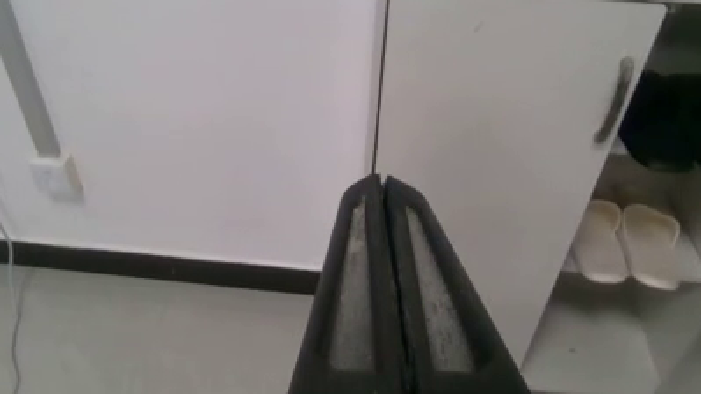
distance from camera to the surface at 136,199:
1031mm
Euclidean distance the surface at 603,65 to the surface at 136,199:
803mm
3D dist the surface at 264,125 to the surface at 53,208:
464mm
